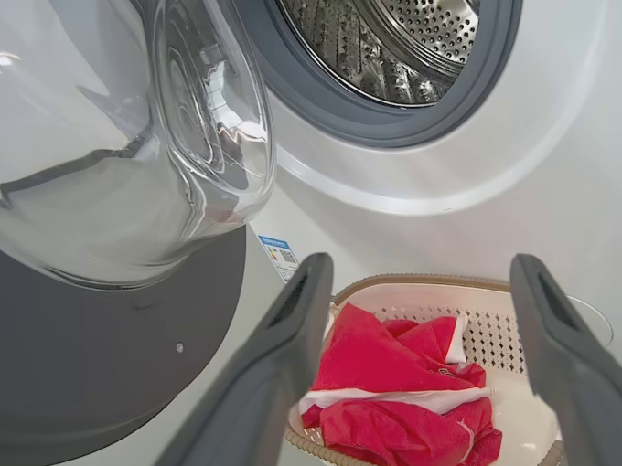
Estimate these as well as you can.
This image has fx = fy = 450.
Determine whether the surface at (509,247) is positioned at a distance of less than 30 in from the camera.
Yes
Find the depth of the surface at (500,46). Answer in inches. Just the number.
13.5
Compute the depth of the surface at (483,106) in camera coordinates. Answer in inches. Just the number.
15.4
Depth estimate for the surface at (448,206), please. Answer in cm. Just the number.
47.4
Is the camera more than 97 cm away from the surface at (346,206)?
No
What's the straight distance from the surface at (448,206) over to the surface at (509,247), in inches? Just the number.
3.1
